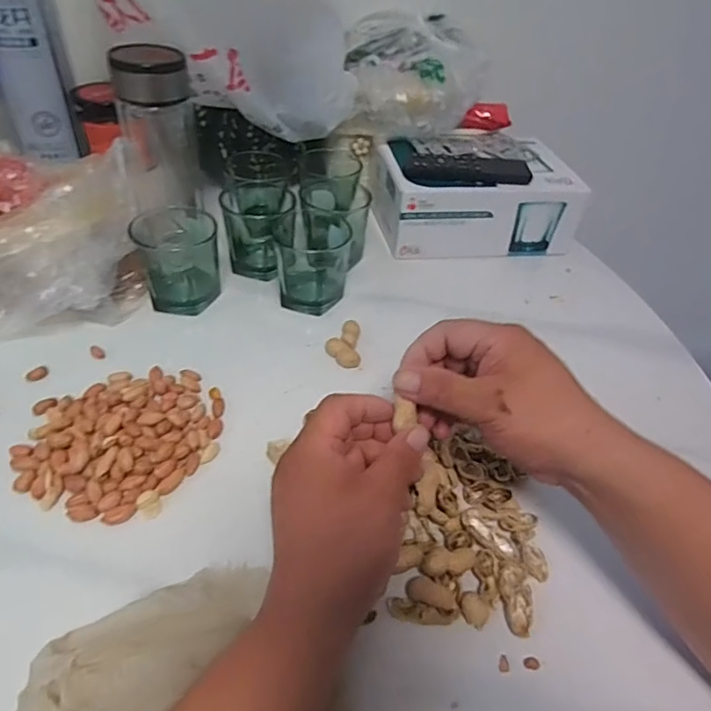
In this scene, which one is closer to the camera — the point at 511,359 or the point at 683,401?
the point at 511,359

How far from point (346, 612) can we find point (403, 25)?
2.229 feet

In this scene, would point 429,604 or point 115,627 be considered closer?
point 115,627

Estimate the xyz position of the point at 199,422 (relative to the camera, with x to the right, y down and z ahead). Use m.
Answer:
(-0.120, 0.051, 0.418)

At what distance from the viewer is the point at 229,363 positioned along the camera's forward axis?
0.546 meters

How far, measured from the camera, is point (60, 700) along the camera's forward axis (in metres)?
0.263

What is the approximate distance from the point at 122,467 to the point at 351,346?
21.2 centimetres

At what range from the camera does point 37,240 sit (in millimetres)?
427

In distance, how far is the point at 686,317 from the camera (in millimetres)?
1738

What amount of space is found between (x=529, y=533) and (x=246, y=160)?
0.508m

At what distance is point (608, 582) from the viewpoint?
1.156 ft

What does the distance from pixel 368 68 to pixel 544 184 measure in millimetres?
253

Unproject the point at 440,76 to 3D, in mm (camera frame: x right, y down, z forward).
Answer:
(100, -329, 609)

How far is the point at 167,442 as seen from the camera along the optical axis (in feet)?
1.278

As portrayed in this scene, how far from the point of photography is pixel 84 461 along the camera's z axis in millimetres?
374

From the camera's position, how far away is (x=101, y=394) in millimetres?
428

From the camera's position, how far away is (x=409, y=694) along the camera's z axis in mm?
299

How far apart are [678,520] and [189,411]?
1.097ft

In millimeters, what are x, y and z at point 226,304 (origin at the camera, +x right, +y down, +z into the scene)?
(-134, -54, 557)

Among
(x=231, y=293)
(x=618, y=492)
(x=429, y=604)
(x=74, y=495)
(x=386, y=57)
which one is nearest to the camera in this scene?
(x=618, y=492)

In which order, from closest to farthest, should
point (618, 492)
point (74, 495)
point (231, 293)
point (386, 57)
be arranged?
point (618, 492)
point (74, 495)
point (231, 293)
point (386, 57)

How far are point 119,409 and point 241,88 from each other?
0.324m

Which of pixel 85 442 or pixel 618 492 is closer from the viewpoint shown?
pixel 618 492
